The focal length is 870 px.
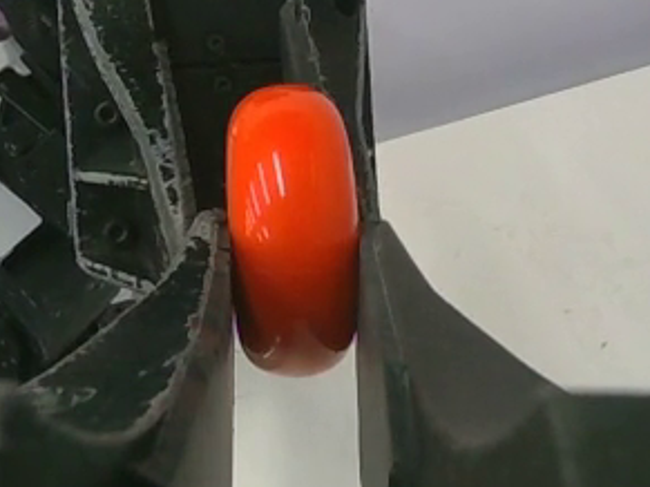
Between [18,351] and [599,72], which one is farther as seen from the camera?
[599,72]

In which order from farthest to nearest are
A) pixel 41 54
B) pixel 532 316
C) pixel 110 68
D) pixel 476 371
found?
1. pixel 532 316
2. pixel 41 54
3. pixel 110 68
4. pixel 476 371

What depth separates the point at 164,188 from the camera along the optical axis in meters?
0.177

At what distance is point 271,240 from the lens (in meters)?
0.128

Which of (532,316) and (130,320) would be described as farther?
(532,316)

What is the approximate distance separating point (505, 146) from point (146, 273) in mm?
546

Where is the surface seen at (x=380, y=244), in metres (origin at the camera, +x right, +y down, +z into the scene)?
(0.008, 0.000, 0.129)

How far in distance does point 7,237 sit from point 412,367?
41.7cm

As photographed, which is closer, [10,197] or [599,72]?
[10,197]

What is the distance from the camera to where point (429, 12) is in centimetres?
78.7

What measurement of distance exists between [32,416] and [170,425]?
0.028 meters

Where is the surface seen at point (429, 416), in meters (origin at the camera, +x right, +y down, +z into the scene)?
(0.008, 0.013, 0.069)

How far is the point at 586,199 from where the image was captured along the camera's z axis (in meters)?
0.633

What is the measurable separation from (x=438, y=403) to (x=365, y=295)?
0.043 metres

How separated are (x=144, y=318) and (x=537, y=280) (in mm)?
507

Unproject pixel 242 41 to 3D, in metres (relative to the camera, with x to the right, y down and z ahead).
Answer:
(-0.022, -0.054, 0.227)

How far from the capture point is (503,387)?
8.0cm

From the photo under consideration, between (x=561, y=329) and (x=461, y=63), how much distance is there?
0.359m

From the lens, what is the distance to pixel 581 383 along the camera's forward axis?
20.02 inches

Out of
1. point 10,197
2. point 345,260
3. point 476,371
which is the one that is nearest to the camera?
point 476,371

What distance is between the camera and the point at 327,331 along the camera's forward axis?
0.135m

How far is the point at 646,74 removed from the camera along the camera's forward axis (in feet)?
2.443

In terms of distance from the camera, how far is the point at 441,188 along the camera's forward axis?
26.91 inches
